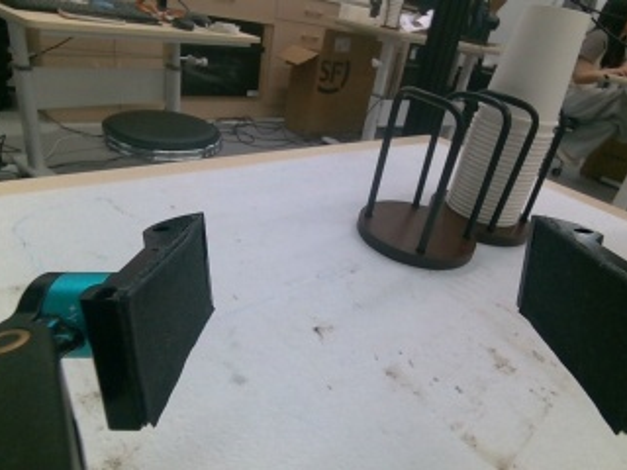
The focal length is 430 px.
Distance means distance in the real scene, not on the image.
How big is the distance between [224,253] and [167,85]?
179.1cm

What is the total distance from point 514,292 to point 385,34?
2206 millimetres

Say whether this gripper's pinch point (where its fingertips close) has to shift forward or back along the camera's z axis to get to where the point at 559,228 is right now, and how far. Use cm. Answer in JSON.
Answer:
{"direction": "back", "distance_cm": 2.1}

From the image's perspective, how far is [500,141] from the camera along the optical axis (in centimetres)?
34.0

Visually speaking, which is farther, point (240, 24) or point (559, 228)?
point (240, 24)

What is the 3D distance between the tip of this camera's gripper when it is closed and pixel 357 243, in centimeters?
25.2

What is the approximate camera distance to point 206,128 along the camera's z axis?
4.145 feet

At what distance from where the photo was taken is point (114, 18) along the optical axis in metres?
1.350

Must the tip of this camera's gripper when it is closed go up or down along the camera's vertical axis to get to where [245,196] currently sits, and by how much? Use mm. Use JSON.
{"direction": "up", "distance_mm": 44}

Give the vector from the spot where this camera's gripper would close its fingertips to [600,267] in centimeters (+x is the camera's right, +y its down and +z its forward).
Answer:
(4.0, -0.1, -3.6)

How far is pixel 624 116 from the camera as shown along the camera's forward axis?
109.80 inches

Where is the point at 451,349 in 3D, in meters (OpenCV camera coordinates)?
(0.087, 0.072, 0.265)

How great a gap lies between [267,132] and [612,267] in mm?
2821

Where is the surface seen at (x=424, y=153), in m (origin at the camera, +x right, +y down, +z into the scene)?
(0.168, -0.123, 0.641)

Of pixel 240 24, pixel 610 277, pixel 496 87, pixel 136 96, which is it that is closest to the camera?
pixel 610 277

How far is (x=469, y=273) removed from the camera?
35.1cm

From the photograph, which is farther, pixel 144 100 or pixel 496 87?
pixel 144 100

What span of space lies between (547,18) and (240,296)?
1.092 feet

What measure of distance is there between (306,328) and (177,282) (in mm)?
182

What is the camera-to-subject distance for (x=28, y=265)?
0.270 meters

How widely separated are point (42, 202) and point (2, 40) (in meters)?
2.236

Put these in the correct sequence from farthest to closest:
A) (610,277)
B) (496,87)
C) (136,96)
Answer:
(136,96) → (496,87) → (610,277)

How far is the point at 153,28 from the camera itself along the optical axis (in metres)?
1.327

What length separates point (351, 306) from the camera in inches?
11.30

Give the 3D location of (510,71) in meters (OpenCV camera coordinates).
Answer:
(0.175, -0.145, 0.370)

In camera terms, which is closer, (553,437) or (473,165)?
(553,437)

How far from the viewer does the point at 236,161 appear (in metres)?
0.482
